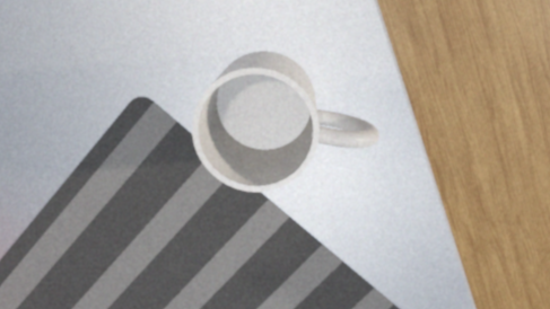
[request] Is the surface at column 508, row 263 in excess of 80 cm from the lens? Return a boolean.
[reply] True
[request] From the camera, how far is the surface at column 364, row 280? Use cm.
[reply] 42.3 cm
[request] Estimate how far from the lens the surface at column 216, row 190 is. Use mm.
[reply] 408 mm
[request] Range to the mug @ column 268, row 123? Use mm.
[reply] 390 mm
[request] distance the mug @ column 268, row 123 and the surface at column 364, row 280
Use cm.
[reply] 13.3 cm
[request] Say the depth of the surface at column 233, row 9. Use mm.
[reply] 375 mm
